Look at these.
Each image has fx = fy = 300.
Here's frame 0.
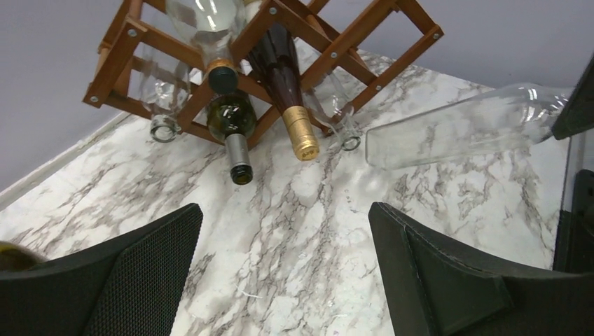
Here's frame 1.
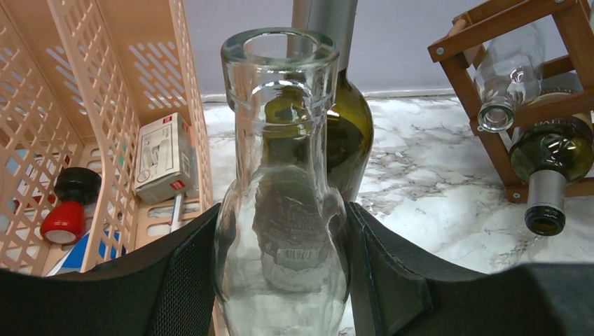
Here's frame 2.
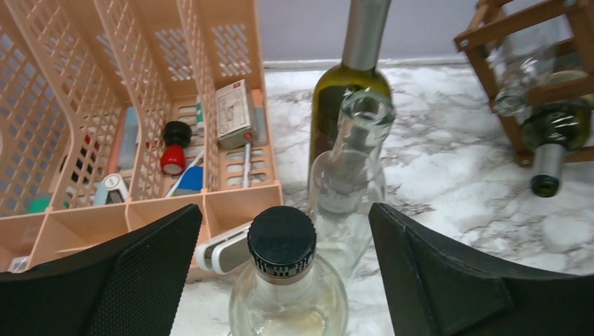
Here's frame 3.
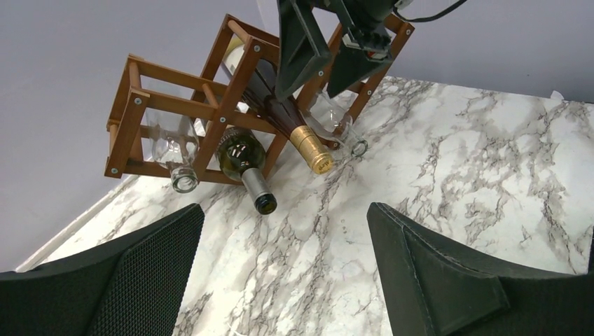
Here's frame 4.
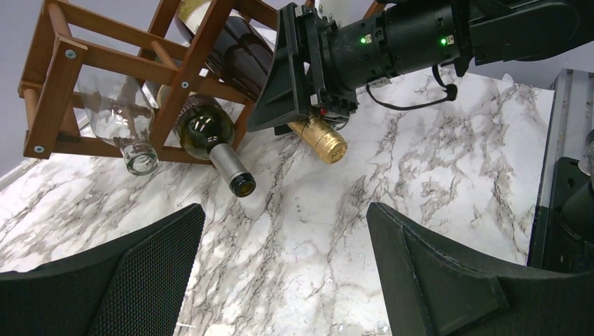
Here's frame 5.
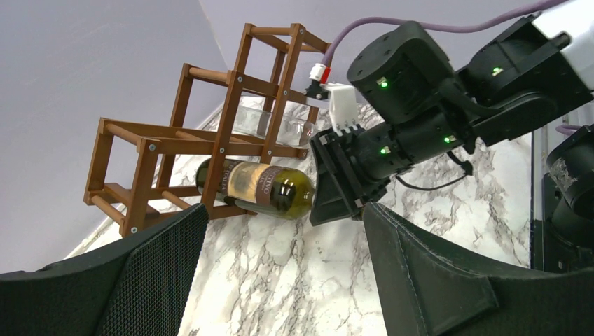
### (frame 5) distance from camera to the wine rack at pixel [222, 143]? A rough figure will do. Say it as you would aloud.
forty-four centimetres

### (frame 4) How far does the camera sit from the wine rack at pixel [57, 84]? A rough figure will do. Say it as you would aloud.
twenty-seven centimetres

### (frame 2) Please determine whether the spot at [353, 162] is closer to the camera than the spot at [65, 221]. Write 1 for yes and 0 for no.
1

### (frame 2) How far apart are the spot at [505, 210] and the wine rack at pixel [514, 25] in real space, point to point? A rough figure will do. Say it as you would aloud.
twenty-four centimetres

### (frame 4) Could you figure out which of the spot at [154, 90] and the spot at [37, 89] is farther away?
the spot at [154, 90]

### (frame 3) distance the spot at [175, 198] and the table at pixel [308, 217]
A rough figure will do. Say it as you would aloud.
twenty-six centimetres

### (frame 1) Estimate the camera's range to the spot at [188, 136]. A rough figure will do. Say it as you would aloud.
thirty-nine centimetres

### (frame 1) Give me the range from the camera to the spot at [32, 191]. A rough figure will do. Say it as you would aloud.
twenty-nine centimetres

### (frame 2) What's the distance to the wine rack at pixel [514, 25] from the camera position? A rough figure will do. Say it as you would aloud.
thirty-five centimetres

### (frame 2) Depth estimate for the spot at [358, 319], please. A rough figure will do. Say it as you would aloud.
thirty-three centimetres

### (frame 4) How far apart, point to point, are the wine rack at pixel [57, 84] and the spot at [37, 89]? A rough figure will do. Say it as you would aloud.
twelve centimetres

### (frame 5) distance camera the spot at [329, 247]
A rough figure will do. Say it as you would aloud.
forty-six centimetres

